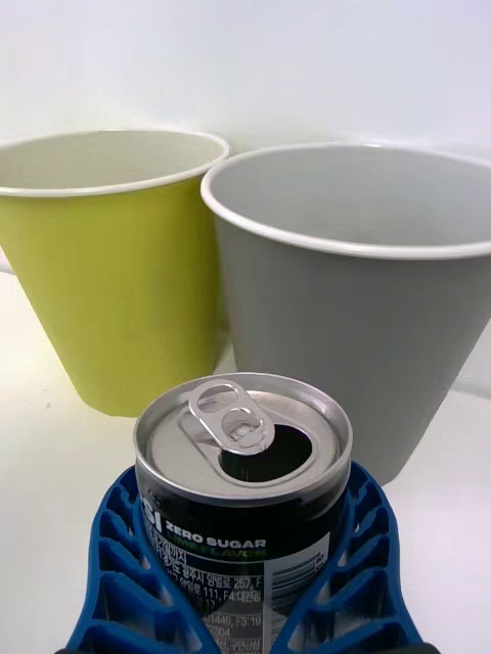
### Which is further into the scene, the spot at (117, 193) or the spot at (196, 133)?
the spot at (196, 133)

### Which is nearest the camera out of the spot at (372, 130) and the spot at (357, 428)?
the spot at (357, 428)

### distance from the spot at (372, 130) to the spot at (437, 609)? A rough figure will do. Don't use digits.
thirty-five centimetres

### how far away is the spot at (437, 609) from the camera in this shot
A rough figure will do. Don't use digits.
twenty-six centimetres

